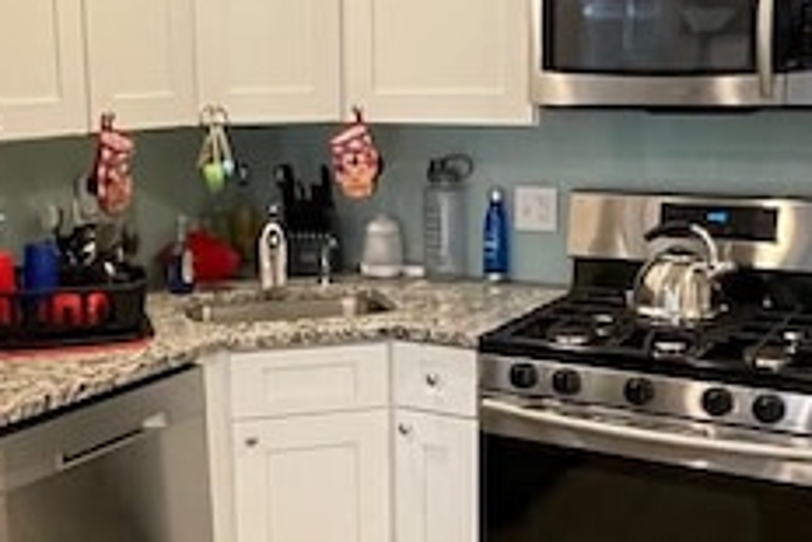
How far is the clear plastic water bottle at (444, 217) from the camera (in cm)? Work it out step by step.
Edges: (446, 153), (448, 280)
True size ≈ 36.6 cm
Size in pixels = √((448 - 446)² + (280 - 153)²) = 127 px
Focal length ≈ 1240 px
Distance from the camera = focal length × true size / size in pixels = 1240 × 36.6 / 127 = 357.4 cm
